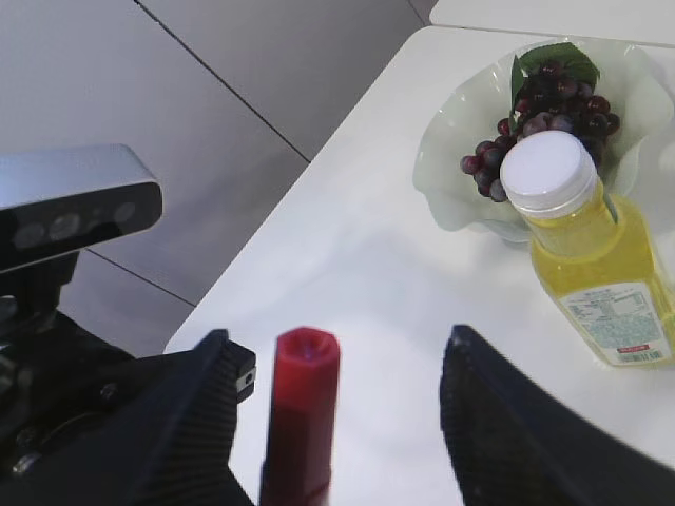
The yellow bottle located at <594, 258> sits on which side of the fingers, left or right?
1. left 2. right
2. right
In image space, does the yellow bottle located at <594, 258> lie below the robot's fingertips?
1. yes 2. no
2. no
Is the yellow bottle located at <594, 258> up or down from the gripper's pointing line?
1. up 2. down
2. down
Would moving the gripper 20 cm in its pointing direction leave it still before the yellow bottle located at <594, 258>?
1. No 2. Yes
1. No
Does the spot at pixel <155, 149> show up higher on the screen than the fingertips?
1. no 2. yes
2. yes
